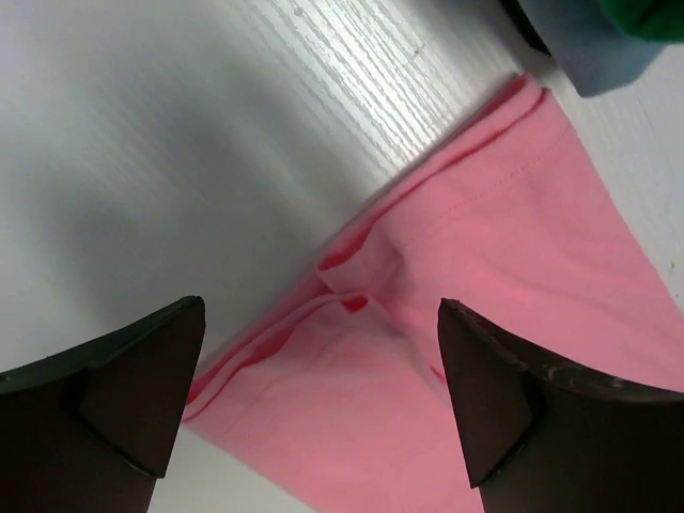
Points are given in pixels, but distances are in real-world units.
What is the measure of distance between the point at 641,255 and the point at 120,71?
0.234 metres

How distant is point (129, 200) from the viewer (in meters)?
0.160

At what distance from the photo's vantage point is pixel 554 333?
0.682 ft

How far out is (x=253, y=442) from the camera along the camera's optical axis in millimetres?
214

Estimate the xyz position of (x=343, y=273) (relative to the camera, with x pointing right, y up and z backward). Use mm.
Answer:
(4, -5, -180)

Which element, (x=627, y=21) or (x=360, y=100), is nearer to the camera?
(x=627, y=21)

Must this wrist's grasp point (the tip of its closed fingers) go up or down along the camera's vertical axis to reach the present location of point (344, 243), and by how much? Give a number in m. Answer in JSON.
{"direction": "up", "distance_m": 0.024}

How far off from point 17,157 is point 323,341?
0.457ft

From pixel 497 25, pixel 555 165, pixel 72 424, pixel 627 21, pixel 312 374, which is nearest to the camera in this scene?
pixel 72 424

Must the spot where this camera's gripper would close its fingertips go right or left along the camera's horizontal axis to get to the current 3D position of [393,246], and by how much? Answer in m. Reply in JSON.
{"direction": "right", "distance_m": 0.031}

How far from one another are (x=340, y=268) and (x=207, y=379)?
0.082 m

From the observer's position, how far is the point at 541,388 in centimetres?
7.4

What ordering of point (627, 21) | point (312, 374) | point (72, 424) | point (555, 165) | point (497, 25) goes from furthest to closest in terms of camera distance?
point (312, 374)
point (555, 165)
point (497, 25)
point (627, 21)
point (72, 424)

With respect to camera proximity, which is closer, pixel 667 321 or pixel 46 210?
pixel 46 210

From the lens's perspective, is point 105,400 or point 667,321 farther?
point 667,321

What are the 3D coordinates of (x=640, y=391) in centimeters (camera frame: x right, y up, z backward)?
(5.0, -2.1, -6.8)

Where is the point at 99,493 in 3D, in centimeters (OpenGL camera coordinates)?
(-4.9, -4.9, -8.7)

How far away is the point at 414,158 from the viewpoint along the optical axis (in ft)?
0.544

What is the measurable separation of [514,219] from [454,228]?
0.027 m

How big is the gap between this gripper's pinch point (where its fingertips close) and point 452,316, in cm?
4.7

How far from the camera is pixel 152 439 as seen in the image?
0.358ft

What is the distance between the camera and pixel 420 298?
0.191 m

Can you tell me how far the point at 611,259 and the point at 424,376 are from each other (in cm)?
10.4

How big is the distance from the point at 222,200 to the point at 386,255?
0.071 metres

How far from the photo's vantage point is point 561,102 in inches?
6.44

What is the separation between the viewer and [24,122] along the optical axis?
0.477 feet

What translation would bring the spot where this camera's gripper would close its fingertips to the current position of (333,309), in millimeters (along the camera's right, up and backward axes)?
(5, -5, -38)
